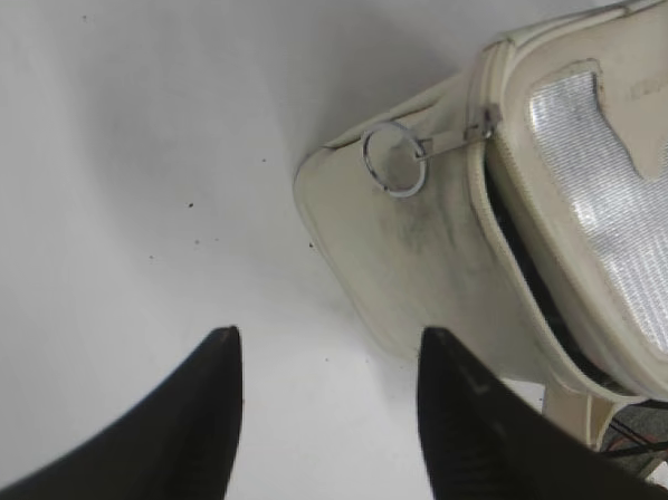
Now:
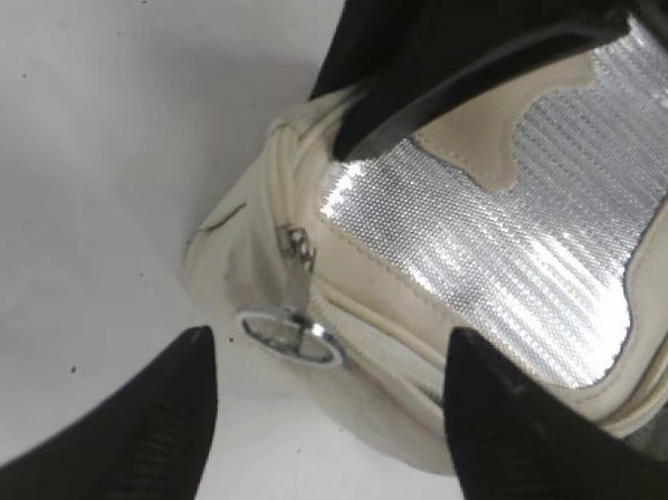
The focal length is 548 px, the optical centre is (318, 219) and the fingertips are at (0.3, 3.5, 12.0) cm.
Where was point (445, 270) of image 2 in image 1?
[597, 214]
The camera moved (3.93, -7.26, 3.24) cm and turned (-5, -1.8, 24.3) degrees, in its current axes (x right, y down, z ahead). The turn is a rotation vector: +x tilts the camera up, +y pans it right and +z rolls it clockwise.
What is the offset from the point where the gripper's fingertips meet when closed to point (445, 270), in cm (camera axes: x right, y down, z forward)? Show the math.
Match in image 1: (597, 214)
Lens distortion: small
Corrected for the turn = (597, 214) rotated by (5, 1.8, -24.3) degrees = (585, 45)
Disparity in y = 45 − 270 = -225 px
Pixels from centre = 45 − 219 = -174 px
Depth = (focal length × move down − pixels from centre × move ahead) ÷ disparity = (548 × (-7.26) − (-174) × 3.24) ÷ (-225) = (-3978.48 − (-563.76)) ÷ (-225) = -3414.72 ÷ (-225) = 15.2 cm
Right of the camera = (x − centre x) × depth ÷ focal length = (445 − 318) × 15.2 ÷ 548 = 3.5 cm
Down from the camera = (y − centre y) × depth ÷ focal length = (270 − 219) × 15.2 ÷ 548 = 1.4 cm
Offset = (right, down, depth) − fingertips = (3.5, 1.4, 15.2) − (0.3, 3.5, 12.0) = (3.2, -2.1, 3.2) cm
Between the fingers? no
